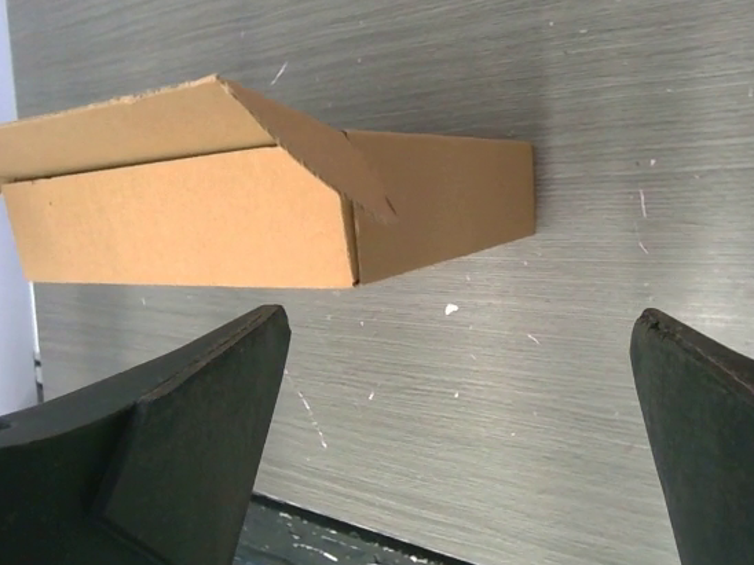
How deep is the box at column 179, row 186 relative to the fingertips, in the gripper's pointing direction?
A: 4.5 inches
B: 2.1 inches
A

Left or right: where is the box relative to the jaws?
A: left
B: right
A

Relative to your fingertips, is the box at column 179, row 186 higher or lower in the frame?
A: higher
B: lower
A

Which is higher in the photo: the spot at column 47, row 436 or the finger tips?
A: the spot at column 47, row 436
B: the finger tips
B

